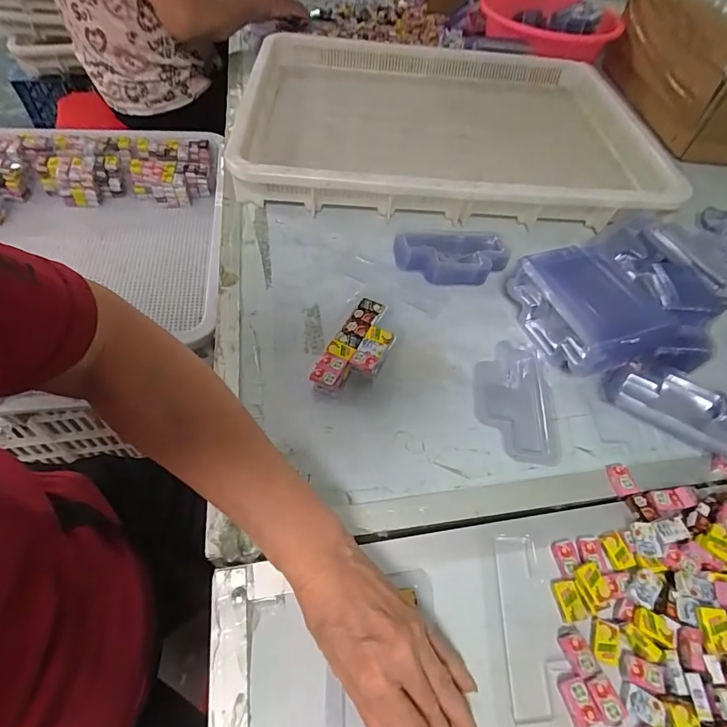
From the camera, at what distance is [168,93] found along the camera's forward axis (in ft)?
2.903

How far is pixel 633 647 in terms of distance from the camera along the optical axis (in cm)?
31.0

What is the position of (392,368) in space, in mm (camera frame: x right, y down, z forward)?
(30, 6, 446)

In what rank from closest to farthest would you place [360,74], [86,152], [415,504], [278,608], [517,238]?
[278,608], [415,504], [517,238], [86,152], [360,74]

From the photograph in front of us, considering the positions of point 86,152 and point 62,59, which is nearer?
point 86,152

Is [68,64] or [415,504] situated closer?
[415,504]

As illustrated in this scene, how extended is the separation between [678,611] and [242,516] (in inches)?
12.66

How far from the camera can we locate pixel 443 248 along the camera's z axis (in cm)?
54.2

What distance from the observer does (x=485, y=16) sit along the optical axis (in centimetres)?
98.2

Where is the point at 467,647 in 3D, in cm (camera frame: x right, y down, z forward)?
(7.4, 20.3, 31.1)

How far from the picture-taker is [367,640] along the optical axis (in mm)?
254

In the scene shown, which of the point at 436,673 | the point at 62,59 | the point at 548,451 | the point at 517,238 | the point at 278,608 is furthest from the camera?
the point at 62,59

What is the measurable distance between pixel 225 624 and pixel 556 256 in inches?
18.33

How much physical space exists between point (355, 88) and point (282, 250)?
0.408 meters

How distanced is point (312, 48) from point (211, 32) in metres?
0.229

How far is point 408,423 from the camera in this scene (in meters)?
0.417

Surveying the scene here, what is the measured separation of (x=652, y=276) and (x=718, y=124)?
19.83 inches

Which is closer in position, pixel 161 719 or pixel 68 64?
pixel 161 719

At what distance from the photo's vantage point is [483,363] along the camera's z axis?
0.457 meters

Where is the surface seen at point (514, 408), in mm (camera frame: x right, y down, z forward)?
(151, 45, 433)

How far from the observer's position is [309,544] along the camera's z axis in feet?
0.936

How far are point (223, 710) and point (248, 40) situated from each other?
107.3 centimetres

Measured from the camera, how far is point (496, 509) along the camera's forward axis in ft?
1.217
